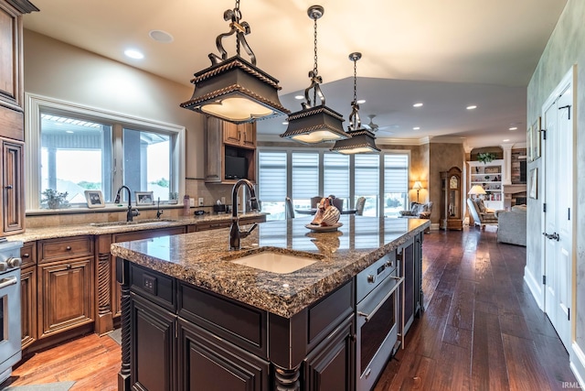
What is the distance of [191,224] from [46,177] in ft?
4.71

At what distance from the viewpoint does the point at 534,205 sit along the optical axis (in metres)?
3.39

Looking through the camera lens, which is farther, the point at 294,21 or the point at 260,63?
the point at 260,63

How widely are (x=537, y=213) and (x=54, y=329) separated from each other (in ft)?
16.3

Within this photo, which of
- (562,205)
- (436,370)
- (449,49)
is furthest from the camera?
(449,49)

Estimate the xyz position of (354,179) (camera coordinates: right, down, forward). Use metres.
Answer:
(1.92, -0.48, 8.56)

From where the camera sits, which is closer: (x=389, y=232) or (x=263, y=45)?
(x=389, y=232)

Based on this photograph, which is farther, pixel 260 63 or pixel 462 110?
pixel 462 110

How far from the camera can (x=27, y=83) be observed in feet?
8.29

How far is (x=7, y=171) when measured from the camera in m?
2.06

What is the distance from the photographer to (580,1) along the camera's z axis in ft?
6.32

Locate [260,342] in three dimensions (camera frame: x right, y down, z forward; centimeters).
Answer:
(-11, 52, 97)

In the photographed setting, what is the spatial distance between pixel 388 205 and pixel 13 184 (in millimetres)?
8540

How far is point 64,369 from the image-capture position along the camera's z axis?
2.00m

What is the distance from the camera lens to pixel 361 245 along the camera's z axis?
1.61 metres

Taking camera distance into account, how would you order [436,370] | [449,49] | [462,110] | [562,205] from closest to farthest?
[436,370]
[562,205]
[449,49]
[462,110]

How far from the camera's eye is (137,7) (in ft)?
7.48

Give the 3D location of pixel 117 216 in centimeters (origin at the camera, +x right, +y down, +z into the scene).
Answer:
(-200, 24, 314)

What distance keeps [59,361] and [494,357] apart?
3309 millimetres

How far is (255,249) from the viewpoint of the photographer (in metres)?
1.57

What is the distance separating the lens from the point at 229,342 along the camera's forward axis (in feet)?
3.50

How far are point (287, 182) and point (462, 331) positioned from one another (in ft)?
19.9

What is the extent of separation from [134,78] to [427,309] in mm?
4282
